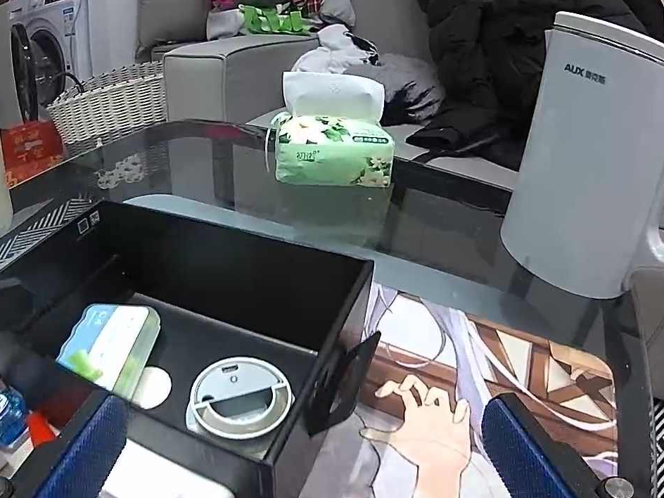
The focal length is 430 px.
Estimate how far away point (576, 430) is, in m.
0.205
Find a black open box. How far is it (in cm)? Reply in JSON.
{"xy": [278, 470], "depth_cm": 12.6}
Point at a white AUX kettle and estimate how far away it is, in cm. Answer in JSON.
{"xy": [602, 170], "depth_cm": 26.7}
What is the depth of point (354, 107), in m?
0.436
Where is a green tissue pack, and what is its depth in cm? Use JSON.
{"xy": [331, 152], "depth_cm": 41.8}
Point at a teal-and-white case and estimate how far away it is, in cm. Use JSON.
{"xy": [110, 340], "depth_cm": 22.4}
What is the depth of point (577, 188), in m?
0.291
